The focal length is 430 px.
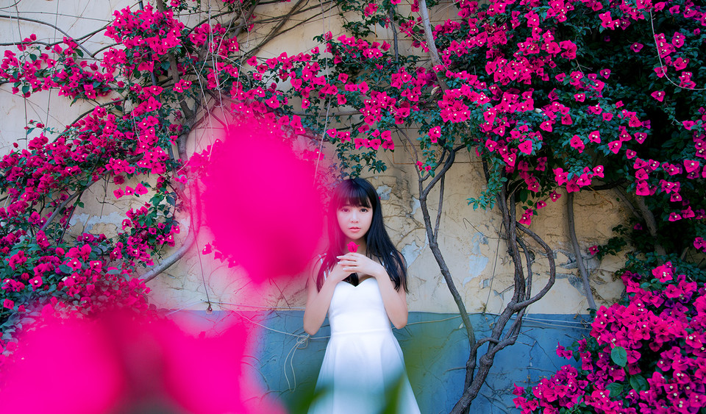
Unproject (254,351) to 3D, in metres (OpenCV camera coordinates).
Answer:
(-0.55, 0.80, 2.37)

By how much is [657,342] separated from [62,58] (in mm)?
3323

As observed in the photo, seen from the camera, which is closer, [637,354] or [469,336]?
[637,354]

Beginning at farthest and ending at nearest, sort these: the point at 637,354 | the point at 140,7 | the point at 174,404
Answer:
1. the point at 140,7
2. the point at 174,404
3. the point at 637,354

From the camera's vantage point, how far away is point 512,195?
7.36 feet

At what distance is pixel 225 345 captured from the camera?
237cm

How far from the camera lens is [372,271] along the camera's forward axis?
173cm

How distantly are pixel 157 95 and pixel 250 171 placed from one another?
0.73m

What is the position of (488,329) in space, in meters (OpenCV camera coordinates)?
(0.75, 0.68, 2.35)

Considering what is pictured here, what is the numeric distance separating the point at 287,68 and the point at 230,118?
0.46 m

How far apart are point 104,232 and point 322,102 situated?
148cm

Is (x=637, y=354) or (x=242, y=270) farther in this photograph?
(x=242, y=270)

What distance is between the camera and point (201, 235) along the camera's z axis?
7.99 ft

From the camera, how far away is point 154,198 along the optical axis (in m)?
2.20

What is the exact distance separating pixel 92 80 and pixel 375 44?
5.44 feet

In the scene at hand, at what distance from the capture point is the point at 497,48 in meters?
2.10

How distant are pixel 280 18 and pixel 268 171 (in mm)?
977

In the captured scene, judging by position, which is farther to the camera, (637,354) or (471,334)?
(471,334)

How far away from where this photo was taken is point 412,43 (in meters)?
2.49

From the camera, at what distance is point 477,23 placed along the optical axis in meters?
2.19

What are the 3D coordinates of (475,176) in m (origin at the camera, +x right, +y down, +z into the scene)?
(0.70, -0.18, 2.44)

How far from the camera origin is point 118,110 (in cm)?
255

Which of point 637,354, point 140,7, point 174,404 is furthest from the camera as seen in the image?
point 140,7
